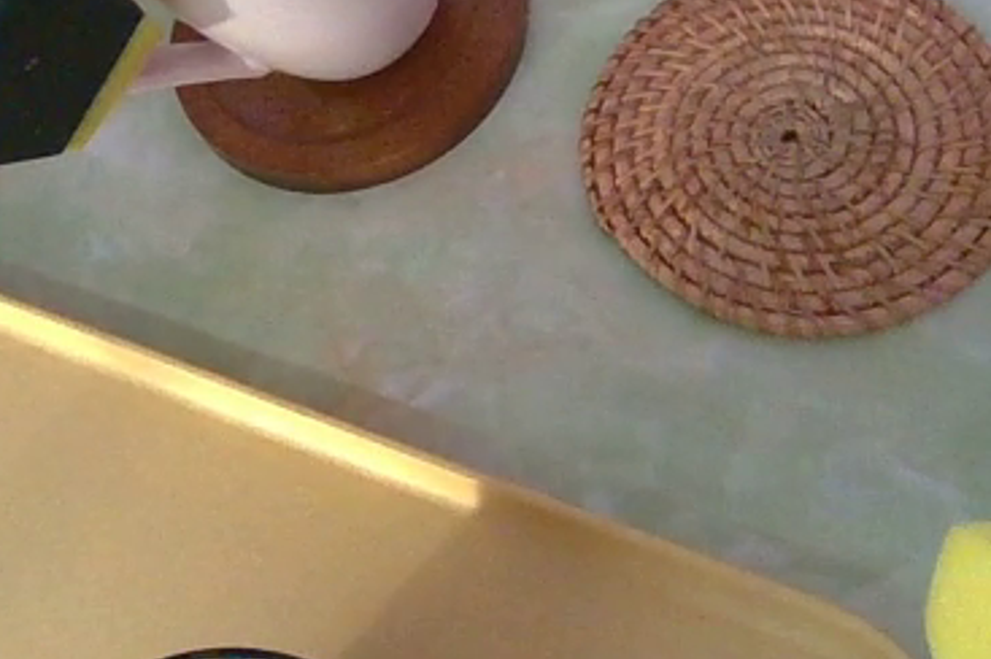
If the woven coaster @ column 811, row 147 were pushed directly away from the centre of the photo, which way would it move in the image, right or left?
right
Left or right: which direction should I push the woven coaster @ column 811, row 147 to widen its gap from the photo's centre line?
right
